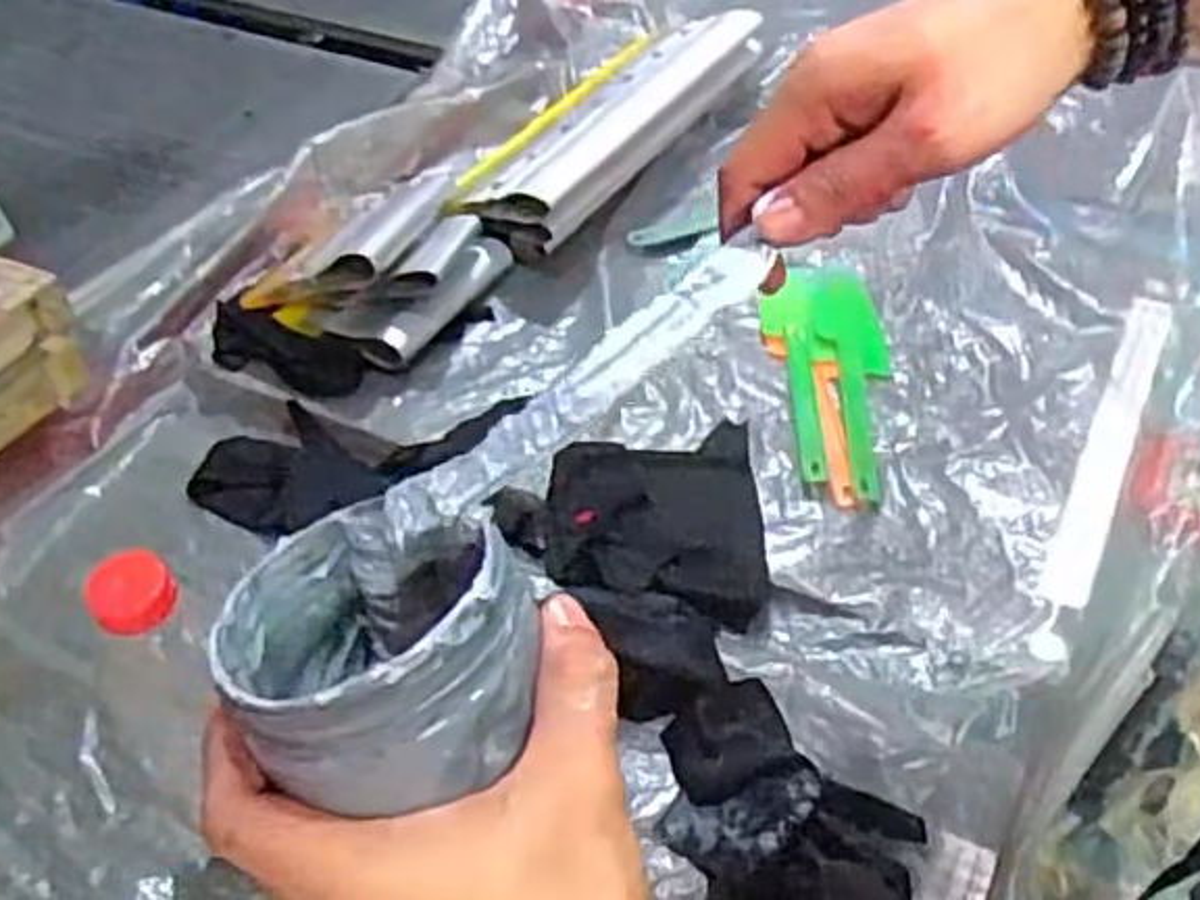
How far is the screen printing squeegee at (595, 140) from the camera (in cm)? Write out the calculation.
Edge pixels: (493, 230), (757, 12)
Physical size: about 31.6 cm
Size in pixels = sqrt((757 - 493)^2 + (230 - 12)^2) = 342 px
Focal length: about 1180 px
Depth = focal length * physical size / size in pixels = 1180 * 31.6 / 342 = 109.0 cm
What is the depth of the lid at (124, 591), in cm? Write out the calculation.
Edge pixels: (82, 591), (179, 591)
Physical size: about 3.9 cm
Size in pixels = 179 - 82 = 97 px
Depth = focal length * physical size / size in pixels = 1180 * 3.9 / 97 = 47.4 cm
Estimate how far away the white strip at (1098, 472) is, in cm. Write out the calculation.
Edge pixels: (1151, 298), (1057, 608)
Physical size: about 22.9 cm
Size in pixels = sqrt((1151 - 1057)^2 + (608 - 298)^2) = 324 px
Depth = focal length * physical size / size in pixels = 1180 * 22.9 / 324 = 83.4 cm
